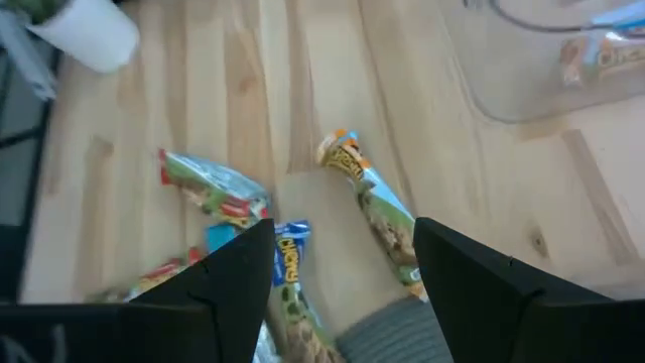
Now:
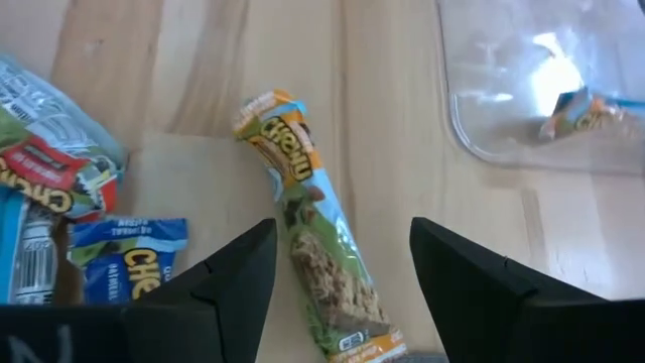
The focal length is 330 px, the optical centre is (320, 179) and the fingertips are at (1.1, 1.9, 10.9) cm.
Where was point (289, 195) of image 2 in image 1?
[357, 190]
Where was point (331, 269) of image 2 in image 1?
[391, 228]
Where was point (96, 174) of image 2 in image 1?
[256, 205]
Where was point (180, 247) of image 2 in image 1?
[306, 234]
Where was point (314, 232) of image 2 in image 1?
[375, 208]
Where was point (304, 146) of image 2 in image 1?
[355, 158]
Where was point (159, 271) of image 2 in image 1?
[296, 247]
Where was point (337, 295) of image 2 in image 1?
[399, 244]
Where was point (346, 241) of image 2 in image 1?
[398, 208]
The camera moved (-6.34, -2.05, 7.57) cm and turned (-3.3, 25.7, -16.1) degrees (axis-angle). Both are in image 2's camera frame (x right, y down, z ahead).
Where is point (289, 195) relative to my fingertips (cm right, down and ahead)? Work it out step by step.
In image 1: (357, 190)
Lens distortion: small
Corrected for the turn = (357, 190) rotated by (3.3, -25.7, 16.1) degrees = (204, 160)
Parallax in x = 204 - 289 = -85 px
Pixels from centre = 204 - 320 = -116 px
Depth = (focal length * move right - pixels from centre * move ahead) / parallax = (330 * (-6.34) - (-116) * 7.57) / (-85) = (-2092.2 - (-878.12)) / (-85) = -1214.08 / (-85) = 14.3 cm
Right of the camera = (x - centre x) * depth / focal length = (289 - 320) * 14.3 / 330 = -1.3 cm
Down from the camera = (y - centre y) * depth / focal length = (195 - 179) * 14.3 / 330 = 0.7 cm
Offset = (right, down, depth) - fingertips = (-1.3, 0.7, 14.3) - (1.1, 1.9, 10.9) = (-2.4, -1.2, 3.4) cm
Between the fingers? no
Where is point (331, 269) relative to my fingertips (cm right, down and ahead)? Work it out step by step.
In image 1: (391, 228)
Lens distortion: small
Corrected for the turn = (391, 228) rotated by (3.3, -25.7, 16.1) degrees = (228, 206)
Parallax in x = 228 - 331 = -103 px
Pixels from centre = 228 - 320 = -92 px
Depth = (focal length * move right - pixels from centre * move ahead) / parallax = (330 * (-6.34) - (-92) * 7.57) / (-103) = (-2092.2 - (-696.44)) / (-103) = -1395.76 / (-103) = 13.6 cm
Right of the camera = (x - centre x) * depth / focal length = (331 - 320) * 13.6 / 330 = 0.5 cm
Down from the camera = (y - centre y) * depth / focal length = (269 - 179) * 13.6 / 330 = 3.7 cm
Offset = (right, down, depth) - fingertips = (0.5, 3.7, 13.6) - (1.1, 1.9, 10.9) = (-0.6, 1.8, 2.7) cm
Between the fingers? no
